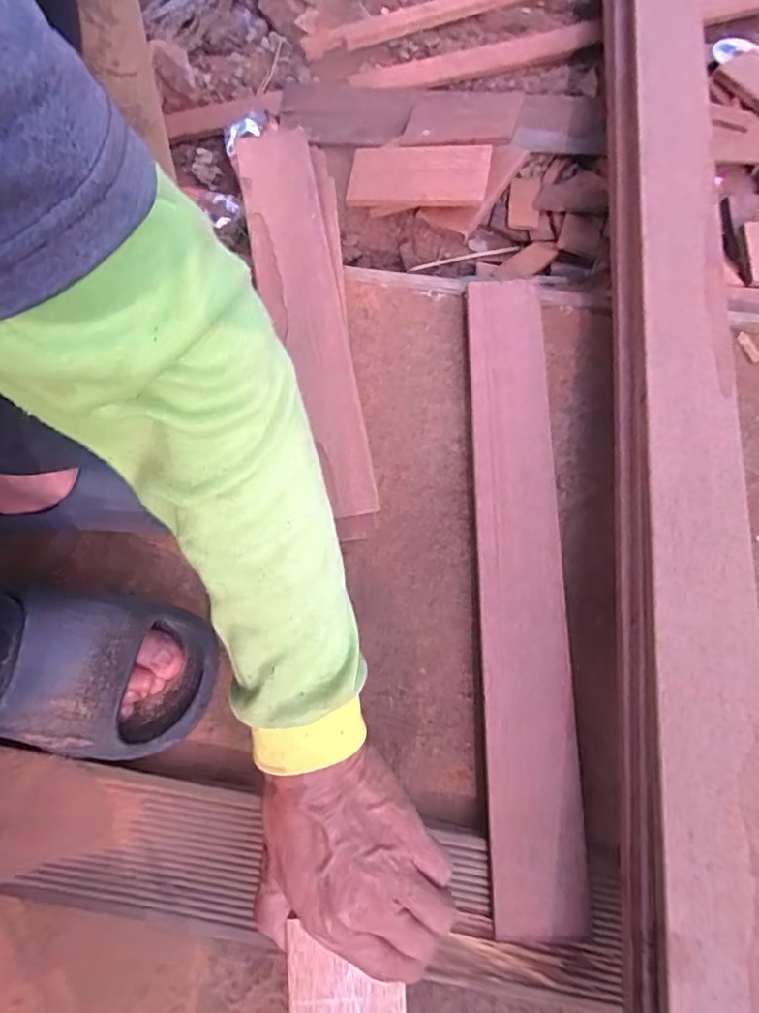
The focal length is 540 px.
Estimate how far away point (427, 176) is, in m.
0.569
